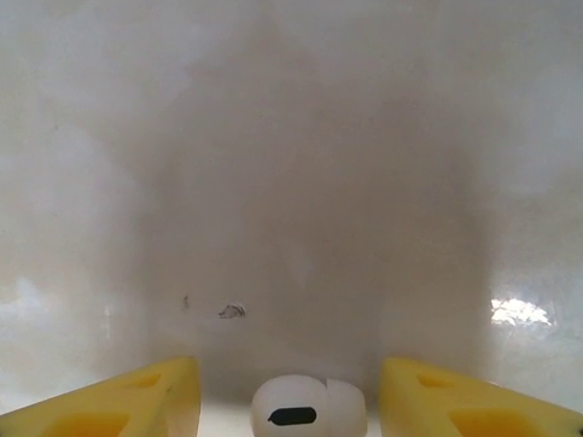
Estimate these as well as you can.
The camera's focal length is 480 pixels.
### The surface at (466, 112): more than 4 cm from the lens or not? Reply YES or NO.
YES

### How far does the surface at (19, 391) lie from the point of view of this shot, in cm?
From the viewpoint of this photo, the surface at (19, 391) is 10.7 cm away.

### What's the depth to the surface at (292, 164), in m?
Relative to the camera, the surface at (292, 164) sits at a depth of 0.085 m.

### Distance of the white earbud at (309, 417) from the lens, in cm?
Along the camera's viewing axis, the white earbud at (309, 417) is 8.7 cm out.

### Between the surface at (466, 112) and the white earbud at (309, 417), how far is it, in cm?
The white earbud at (309, 417) and the surface at (466, 112) sit about 6.0 cm from each other.

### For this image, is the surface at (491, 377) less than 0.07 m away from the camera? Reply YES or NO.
NO

